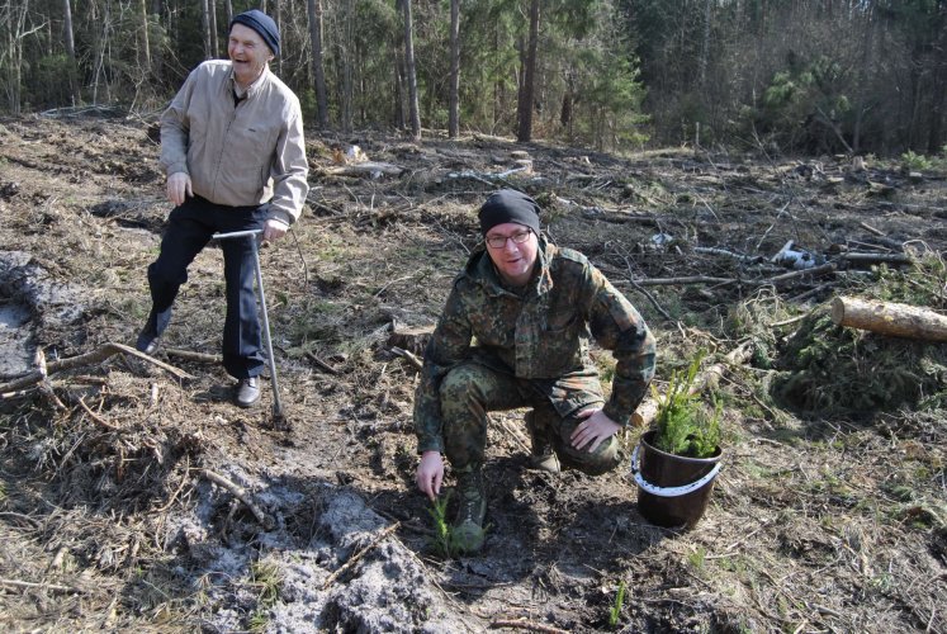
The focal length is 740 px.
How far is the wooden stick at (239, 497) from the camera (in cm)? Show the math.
Edge pixels: (206, 468), (274, 526)
Real span: about 37.5 cm
Span in pixels = sqrt((274 - 206)^2 + (526 - 468)^2) = 89 px
Depth = focal length * real span / span in pixels = 740 * 37.5 / 89 = 311.8 cm
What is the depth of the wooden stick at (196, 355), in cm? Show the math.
Edge pixels: (163, 352), (222, 360)
Real span: about 34.5 cm
Span in pixels = sqrt((222 - 163)^2 + (360 - 352)^2) = 60 px
Depth = focal length * real span / span in pixels = 740 * 34.5 / 60 = 425.5 cm
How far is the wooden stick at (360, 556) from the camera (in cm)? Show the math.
Edge pixels: (322, 586), (399, 521)
Real span: about 38.8 cm
Span in pixels = sqrt((399 - 322)^2 + (586 - 521)^2) = 101 px
Depth = focal length * real span / span in pixels = 740 * 38.8 / 101 = 284.3 cm
